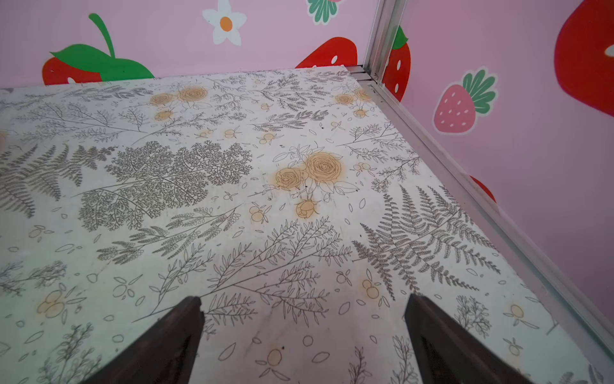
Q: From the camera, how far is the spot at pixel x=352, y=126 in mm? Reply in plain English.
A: Measured from the camera, the spot at pixel x=352, y=126 is 286 millimeters away.
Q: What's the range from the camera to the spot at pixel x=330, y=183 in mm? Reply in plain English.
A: In this image, the depth of the spot at pixel x=330, y=183 is roughly 222 millimeters.
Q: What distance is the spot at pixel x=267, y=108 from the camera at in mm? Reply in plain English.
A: From the lens, the spot at pixel x=267, y=108 is about 303 millimeters away.
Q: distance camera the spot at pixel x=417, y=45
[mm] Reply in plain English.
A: From the lens, the spot at pixel x=417, y=45 is about 340 millimeters away.
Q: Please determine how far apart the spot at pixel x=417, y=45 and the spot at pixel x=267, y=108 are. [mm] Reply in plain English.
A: Between the spot at pixel x=417, y=45 and the spot at pixel x=267, y=108, the distance is 256 millimeters.
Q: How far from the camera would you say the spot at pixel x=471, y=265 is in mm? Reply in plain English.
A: Seen from the camera, the spot at pixel x=471, y=265 lies at a depth of 174 millimeters.
